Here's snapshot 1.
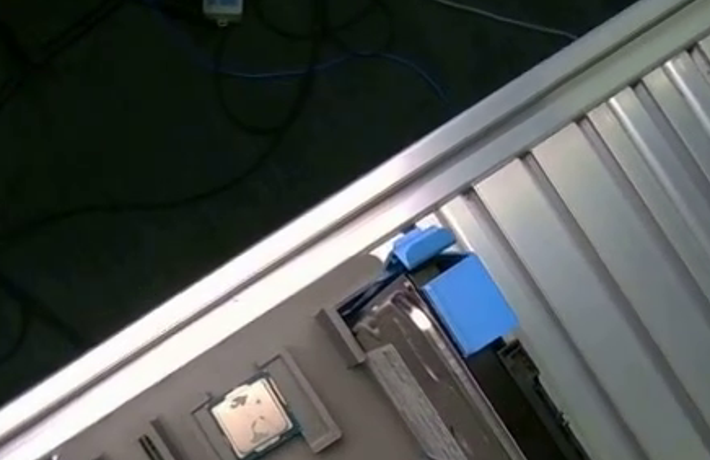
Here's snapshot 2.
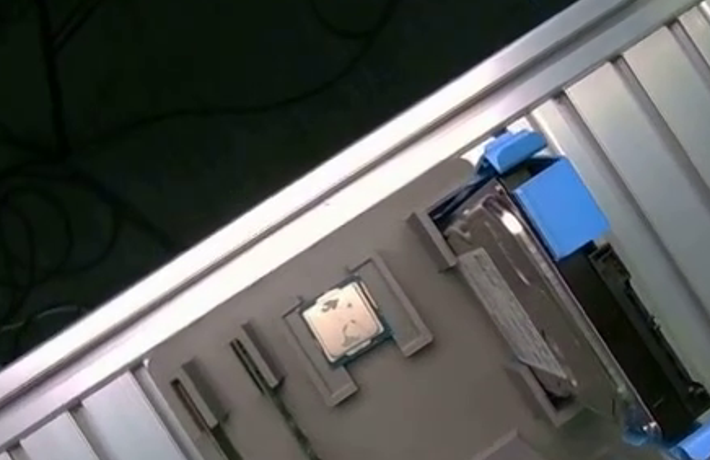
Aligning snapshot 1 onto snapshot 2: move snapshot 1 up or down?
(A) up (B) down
A

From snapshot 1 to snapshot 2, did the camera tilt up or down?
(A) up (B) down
B

